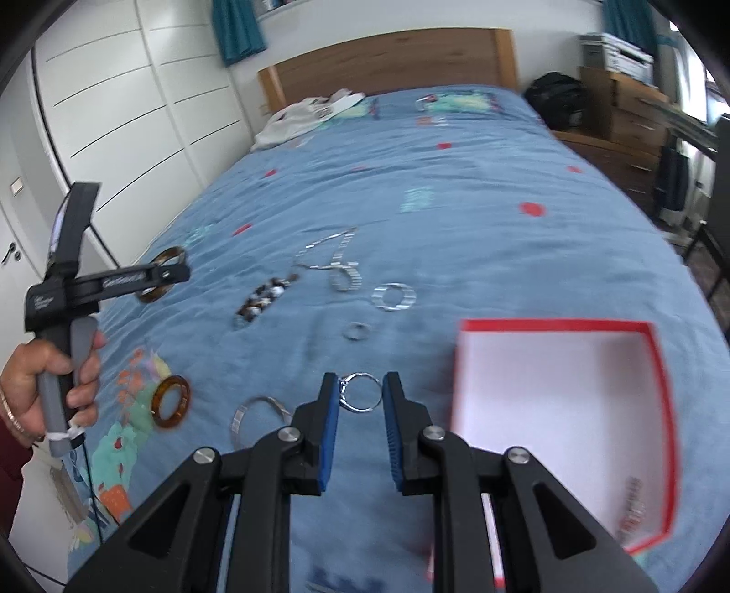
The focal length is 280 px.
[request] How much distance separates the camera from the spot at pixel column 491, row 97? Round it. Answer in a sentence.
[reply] The distance between the lens and the spot at pixel column 491, row 97 is 90 cm.
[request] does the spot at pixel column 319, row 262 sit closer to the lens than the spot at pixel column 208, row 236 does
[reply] Yes.
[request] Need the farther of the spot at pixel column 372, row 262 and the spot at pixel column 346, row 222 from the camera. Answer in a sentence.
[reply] Checking the spot at pixel column 372, row 262 against the spot at pixel column 346, row 222, the farther from the camera turns out to be the spot at pixel column 346, row 222.
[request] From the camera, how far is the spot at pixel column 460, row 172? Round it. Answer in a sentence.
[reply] The distance from the camera to the spot at pixel column 460, row 172 is 51 cm.
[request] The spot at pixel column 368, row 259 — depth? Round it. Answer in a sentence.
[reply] The camera's distance to the spot at pixel column 368, row 259 comes out to 37 cm.
